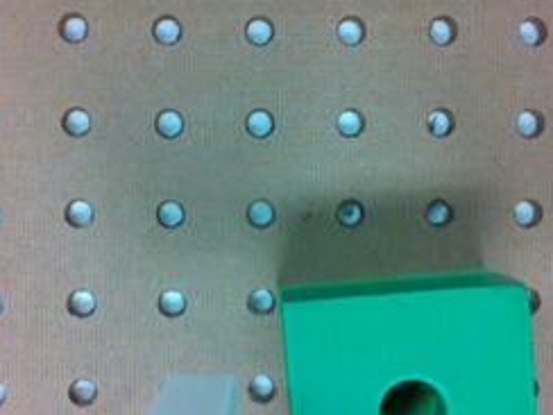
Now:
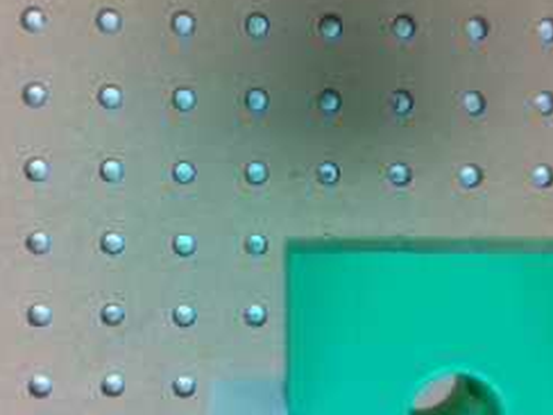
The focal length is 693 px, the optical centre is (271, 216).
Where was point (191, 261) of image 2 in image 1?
[181, 324]
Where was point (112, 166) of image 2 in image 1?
[80, 208]
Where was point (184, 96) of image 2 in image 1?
[170, 120]
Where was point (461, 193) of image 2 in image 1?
[515, 235]
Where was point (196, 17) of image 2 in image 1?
[182, 22]
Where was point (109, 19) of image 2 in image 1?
[75, 26]
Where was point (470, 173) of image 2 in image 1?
[526, 210]
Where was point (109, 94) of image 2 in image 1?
[76, 119]
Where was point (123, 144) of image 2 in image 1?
[94, 180]
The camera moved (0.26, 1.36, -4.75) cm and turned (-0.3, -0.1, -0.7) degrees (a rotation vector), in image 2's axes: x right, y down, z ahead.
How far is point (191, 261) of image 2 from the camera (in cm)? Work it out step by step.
Same point in image 1: (181, 324)
Lens distortion: small
With the camera's turn undone = (181, 324) rotated by (0.3, 0.1, 0.7) degrees = (181, 319)
Parallax in y = 319 - 261 = 58 px
Pixels from centre = 319 - 216 = 103 px
Depth = (focal length · move down - pixels from centre · move ahead) / parallax = (693 · 1.36 - 103 · (-4.75)) / 58 = (942.48 - (-489.25)) / 58 = 1431.73 / 58 = 24.7 cm
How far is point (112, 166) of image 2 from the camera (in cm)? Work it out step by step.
Same point in image 1: (80, 208)
Lens distortion: small
With the camera's turn undone = (80, 208) rotated by (0.3, 0.1, 0.7) degrees = (81, 202)
Parallax in y = 202 - 166 = 36 px
Pixels from centre = 202 - 216 = -14 px
Depth = (focal length · move down - pixels from centre · move ahead) / parallax = (693 · 1.36 - (-14) · (-4.75)) / 36 = (942.48 - 66.5) / 36 = 875.98 / 36 = 24.3 cm
